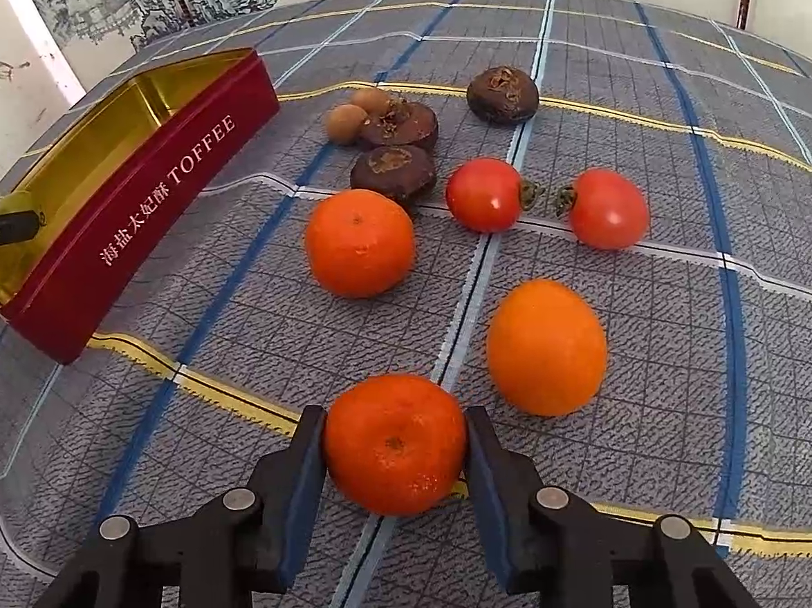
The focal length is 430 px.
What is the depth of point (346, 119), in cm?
21.4
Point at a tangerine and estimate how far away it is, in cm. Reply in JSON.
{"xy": [393, 437], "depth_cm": 9.5}
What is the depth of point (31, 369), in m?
0.185
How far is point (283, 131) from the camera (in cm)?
24.8
